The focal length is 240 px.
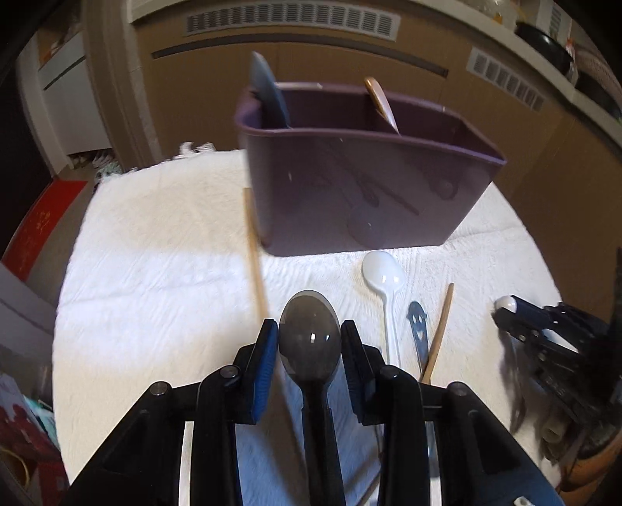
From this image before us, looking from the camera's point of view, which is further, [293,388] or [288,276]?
[288,276]

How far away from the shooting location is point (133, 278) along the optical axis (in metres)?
0.160

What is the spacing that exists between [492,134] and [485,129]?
0.029m

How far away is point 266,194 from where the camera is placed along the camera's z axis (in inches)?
5.14

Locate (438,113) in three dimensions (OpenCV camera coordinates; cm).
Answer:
(11.3, -13.3, 15.8)

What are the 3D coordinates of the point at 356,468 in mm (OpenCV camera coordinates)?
(29, 127, 108)

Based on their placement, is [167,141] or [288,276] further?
[167,141]

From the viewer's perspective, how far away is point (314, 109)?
0.150 meters

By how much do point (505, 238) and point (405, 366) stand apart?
0.224 m

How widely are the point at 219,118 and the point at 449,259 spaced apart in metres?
0.777

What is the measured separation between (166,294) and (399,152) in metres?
0.183

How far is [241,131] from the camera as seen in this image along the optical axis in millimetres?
98

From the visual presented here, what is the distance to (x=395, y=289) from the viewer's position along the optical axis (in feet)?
0.564

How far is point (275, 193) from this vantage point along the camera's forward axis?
129mm

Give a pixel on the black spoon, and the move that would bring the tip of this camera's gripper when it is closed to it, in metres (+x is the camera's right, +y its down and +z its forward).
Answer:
[310, 338], offset (0.000, 0.002, -0.014)

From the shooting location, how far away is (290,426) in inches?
4.80

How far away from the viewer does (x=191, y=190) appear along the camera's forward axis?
0.706 ft

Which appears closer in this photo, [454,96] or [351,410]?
[351,410]
